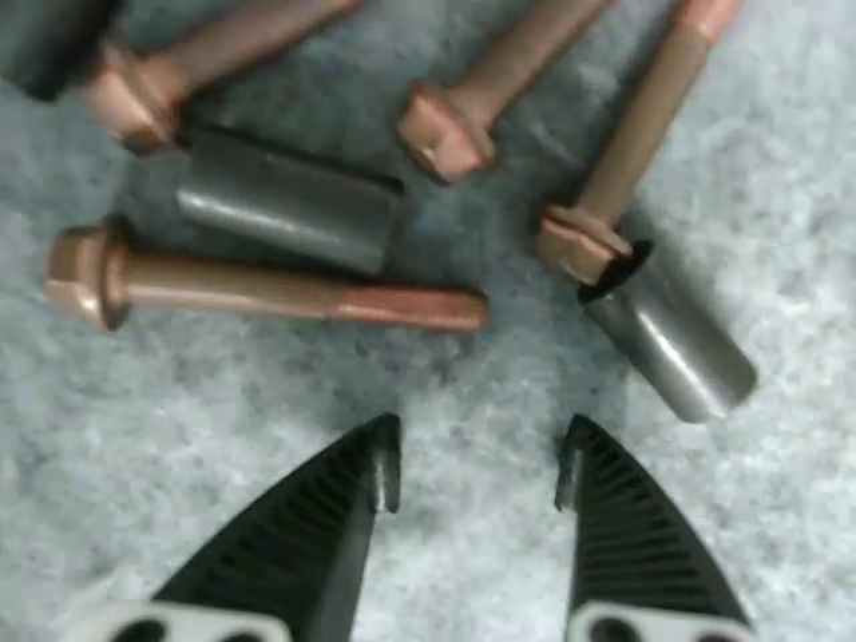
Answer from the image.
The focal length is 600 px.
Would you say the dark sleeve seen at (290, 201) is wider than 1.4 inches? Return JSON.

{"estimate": false}

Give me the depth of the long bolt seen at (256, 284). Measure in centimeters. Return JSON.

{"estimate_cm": 11}

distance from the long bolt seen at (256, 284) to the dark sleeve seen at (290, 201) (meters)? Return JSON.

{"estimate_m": 0.02}

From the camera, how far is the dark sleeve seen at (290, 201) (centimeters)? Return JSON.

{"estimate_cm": 10}

